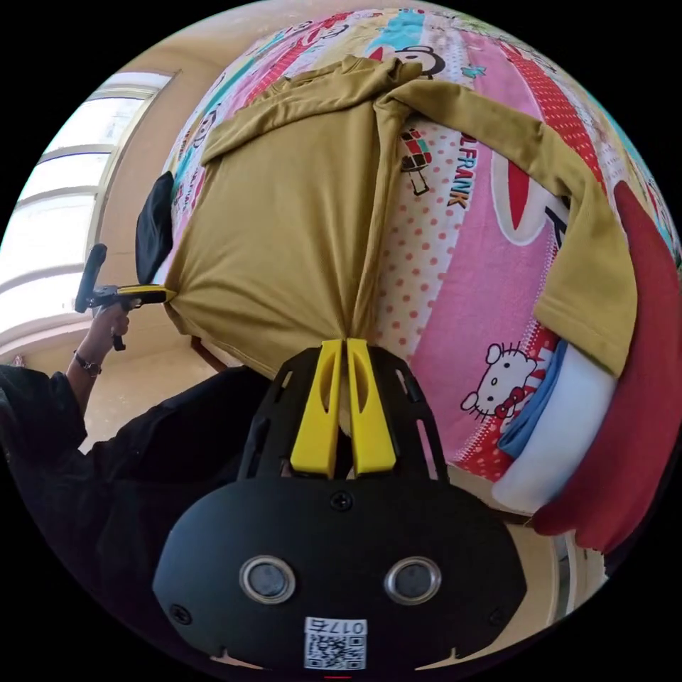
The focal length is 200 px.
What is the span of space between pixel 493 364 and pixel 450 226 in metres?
0.185

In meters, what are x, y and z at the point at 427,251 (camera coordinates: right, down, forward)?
(0.112, -0.124, 0.223)

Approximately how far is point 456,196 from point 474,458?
1.235 ft

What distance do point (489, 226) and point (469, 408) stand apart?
0.242 meters

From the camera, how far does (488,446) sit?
224mm

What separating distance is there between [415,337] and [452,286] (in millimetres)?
79

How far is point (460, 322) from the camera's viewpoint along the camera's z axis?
0.220 metres

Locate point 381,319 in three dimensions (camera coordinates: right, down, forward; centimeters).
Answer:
(5.6, -3.9, 25.9)

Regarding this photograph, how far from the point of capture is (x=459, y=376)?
0.229 metres

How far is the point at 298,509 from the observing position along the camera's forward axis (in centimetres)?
4.3

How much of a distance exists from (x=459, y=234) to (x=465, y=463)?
12.99 inches

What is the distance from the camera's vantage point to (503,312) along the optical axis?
0.196m

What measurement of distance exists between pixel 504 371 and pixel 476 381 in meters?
0.042

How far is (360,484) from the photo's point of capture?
0.049 meters

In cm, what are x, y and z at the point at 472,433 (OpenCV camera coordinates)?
(19.0, 12.1, 23.2)

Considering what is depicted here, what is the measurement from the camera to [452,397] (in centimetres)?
23.7

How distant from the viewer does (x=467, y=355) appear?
22.2 cm

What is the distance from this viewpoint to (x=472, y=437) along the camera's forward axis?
0.233m
